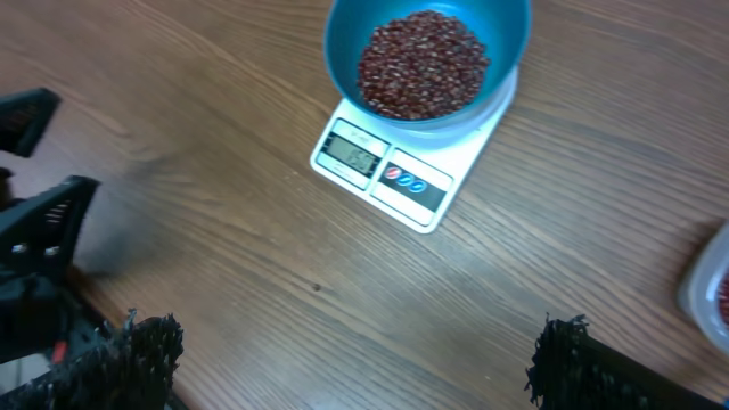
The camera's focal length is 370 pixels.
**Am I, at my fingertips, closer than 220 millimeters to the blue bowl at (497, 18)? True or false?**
False.

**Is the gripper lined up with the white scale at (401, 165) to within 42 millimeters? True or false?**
False.

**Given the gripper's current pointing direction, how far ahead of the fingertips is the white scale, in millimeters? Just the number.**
283

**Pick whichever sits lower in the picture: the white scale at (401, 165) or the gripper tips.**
The gripper tips.

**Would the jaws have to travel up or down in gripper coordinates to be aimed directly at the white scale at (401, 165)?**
down

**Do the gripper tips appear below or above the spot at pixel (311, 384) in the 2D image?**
Above.

